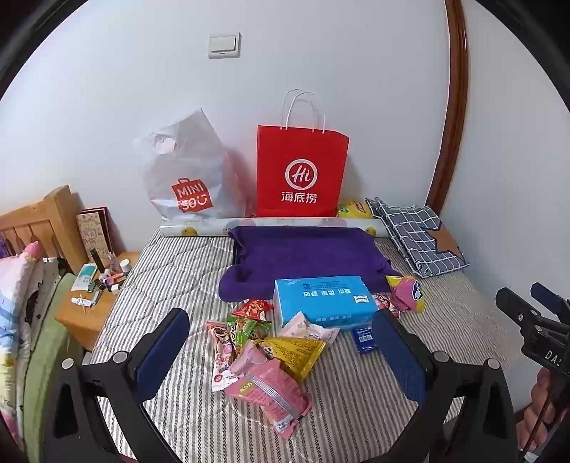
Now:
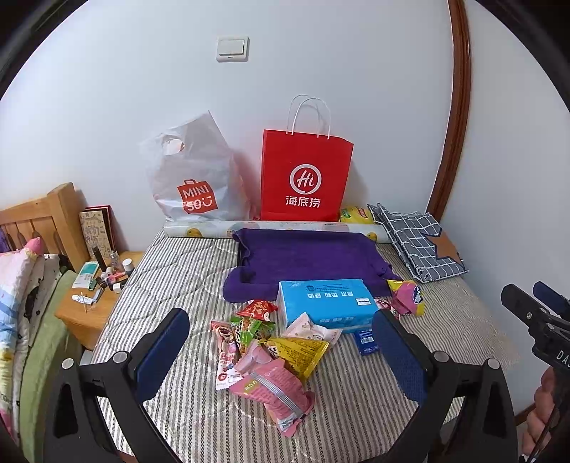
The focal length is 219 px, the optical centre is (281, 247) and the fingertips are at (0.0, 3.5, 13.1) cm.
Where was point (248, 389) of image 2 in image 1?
[243, 391]
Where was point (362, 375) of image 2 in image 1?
[360, 375]
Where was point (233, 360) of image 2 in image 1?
[228, 361]
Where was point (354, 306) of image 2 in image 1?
[352, 304]
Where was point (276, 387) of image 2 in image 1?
[271, 389]
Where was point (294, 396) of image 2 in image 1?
[290, 397]
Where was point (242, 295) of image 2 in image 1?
[238, 294]
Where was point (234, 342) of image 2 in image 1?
[230, 343]
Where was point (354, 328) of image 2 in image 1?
[352, 326]
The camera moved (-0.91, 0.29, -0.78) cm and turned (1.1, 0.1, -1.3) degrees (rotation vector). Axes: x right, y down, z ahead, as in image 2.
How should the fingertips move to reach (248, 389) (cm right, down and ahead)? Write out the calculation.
Same point in image 1: (243, 391)
Lens distortion: too large to triangulate
Depth by eye ≈ 20.5 cm
Right of the camera ≈ -3.7 cm
Down from the camera ≈ 15.8 cm
From the fingertips = (right, down, depth) − fingertips = (-3.7, 15.8, 20.5) − (0.0, 3.5, 13.1) = (-3.7, 12.3, 7.4) cm
If I closed now, would that point be between the fingertips? no
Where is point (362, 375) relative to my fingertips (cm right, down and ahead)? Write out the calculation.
Same point in image 1: (360, 375)
Lens distortion: too large to triangulate
Depth by eye ≈ 26.9 cm
Right of the camera ≈ 12.0 cm
Down from the camera ≈ 19.2 cm
From the fingertips = (right, down, depth) − fingertips = (12.0, 19.2, 26.9) − (0.0, 3.5, 13.1) = (12.0, 15.7, 13.8) cm
If I closed now, would that point be between the fingertips? no
